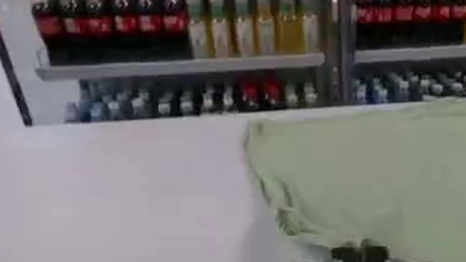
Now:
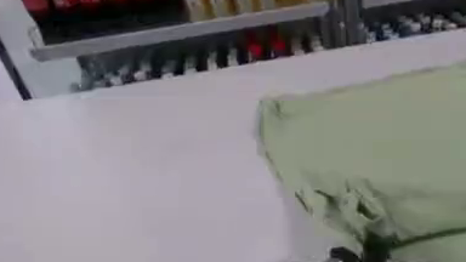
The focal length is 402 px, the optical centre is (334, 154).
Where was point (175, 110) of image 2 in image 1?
[166, 152]
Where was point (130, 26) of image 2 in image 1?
[135, 57]
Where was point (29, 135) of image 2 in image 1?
[28, 161]
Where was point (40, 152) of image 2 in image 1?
[37, 179]
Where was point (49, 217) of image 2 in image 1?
[39, 244]
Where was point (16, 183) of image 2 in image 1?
[11, 208]
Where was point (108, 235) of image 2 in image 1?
out of view
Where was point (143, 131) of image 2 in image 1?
[135, 169]
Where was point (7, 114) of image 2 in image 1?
[10, 138]
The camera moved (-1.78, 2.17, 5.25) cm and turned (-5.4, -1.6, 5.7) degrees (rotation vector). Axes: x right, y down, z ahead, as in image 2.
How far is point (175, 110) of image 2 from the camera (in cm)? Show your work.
In image 1: (166, 152)
Lens distortion: small
Corrected for the turn = (166, 152) rotated by (5.4, 1.6, -5.7) degrees = (177, 130)
Disparity in y = 130 − 110 = 20 px
Pixels from centre = 130 − 154 = -24 px
Depth = (focal length × move down − pixels from centre × move ahead) ÷ disparity = (402 × 2.17 − (-24) × 5.25) ÷ 20 = (872.34 − (-126)) ÷ 20 = 998.34 ÷ 20 = 49.9 cm
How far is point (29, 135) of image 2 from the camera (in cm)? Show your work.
In image 1: (28, 161)
Lens distortion: small
Corrected for the turn = (28, 161) rotated by (5.4, 1.6, -5.7) degrees = (46, 153)
Disparity in y = 153 − 135 = 18 px
Pixels from centre = 153 − 154 = -1 px
Depth = (focal length × move down − pixels from centre × move ahead) ÷ disparity = (402 × 2.17 − (-1) × 5.25) ÷ 18 = (872.34 − (-5.25)) ÷ 18 = 877.59 ÷ 18 = 48.8 cm
